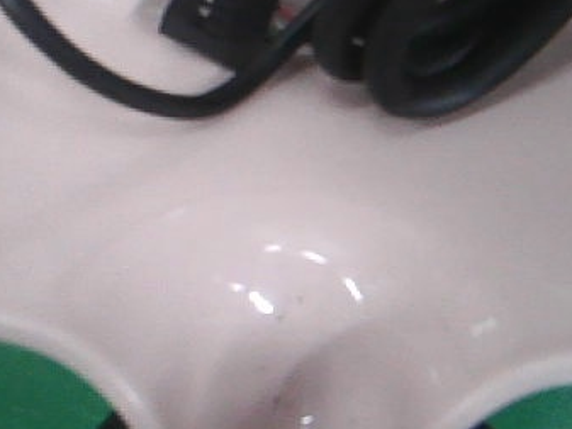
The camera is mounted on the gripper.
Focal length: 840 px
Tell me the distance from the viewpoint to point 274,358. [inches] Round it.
4 inches

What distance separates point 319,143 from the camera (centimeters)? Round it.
15 centimeters

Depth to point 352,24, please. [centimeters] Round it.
11 centimeters

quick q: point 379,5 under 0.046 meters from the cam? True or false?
false

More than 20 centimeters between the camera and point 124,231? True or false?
false

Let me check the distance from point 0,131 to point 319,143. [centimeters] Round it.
6 centimeters

